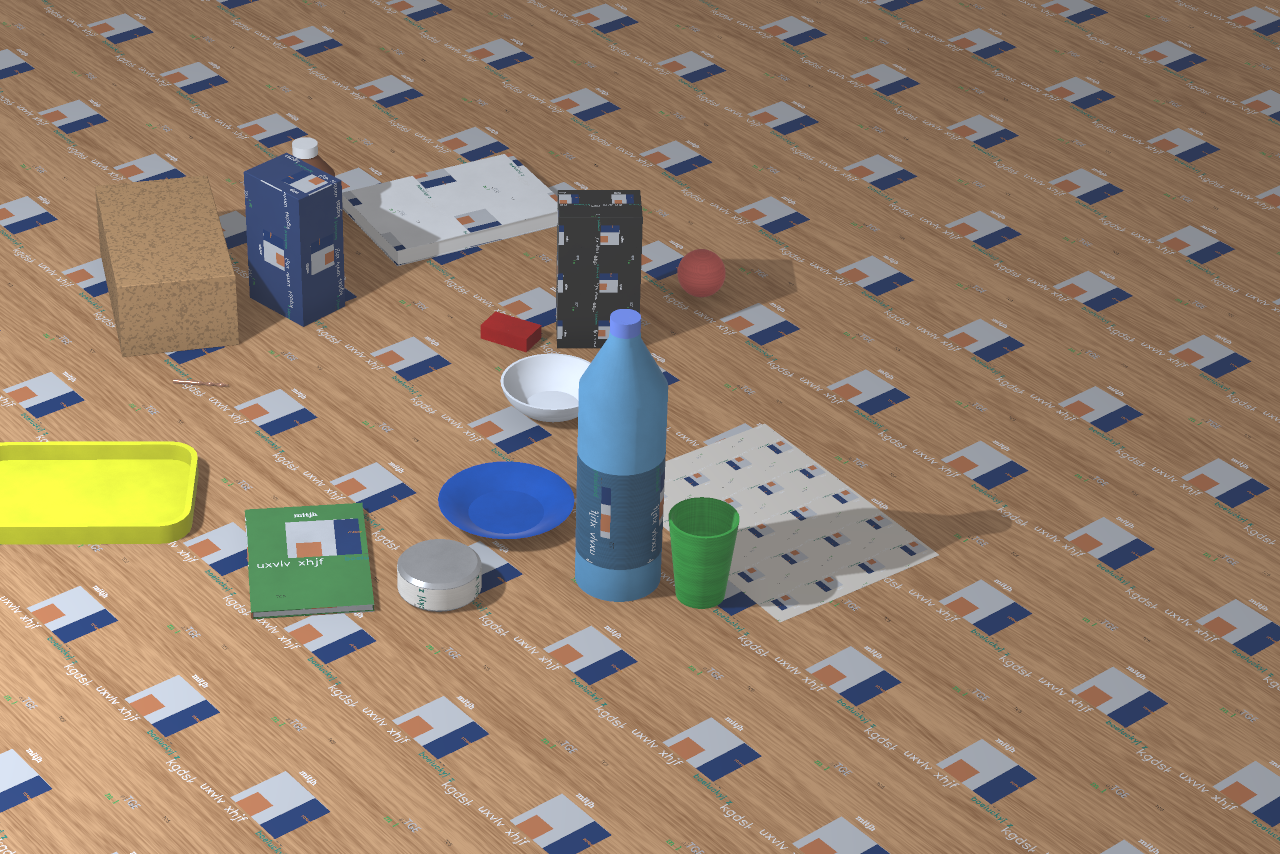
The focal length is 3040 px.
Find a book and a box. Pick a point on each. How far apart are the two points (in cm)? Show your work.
Book: at (452, 208), depth ≈ 369.6 cm
Box: at (295, 239), depth ≈ 343.8 cm
Offset across the image ≈ 17.1 cm
Depth offset = 369.6 - 343.8 = 25.8 cm
Total distance = √(offset across the image² + depth offset²) = √(17.1² + 25.8²) = 31.0 cm
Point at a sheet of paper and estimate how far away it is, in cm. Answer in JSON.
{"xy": [792, 522], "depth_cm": 319.8}
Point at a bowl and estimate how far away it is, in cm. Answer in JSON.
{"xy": [545, 386], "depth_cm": 339.3}
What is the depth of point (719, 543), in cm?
301.5
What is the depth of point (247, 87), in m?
3.994
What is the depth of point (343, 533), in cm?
314.3
